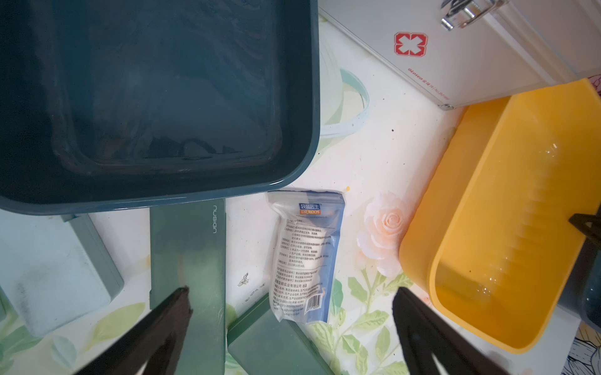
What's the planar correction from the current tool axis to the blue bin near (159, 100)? 13.5 centimeters left; 6.0 centimeters up.
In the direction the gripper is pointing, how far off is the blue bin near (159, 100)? About 16.2 centimeters.
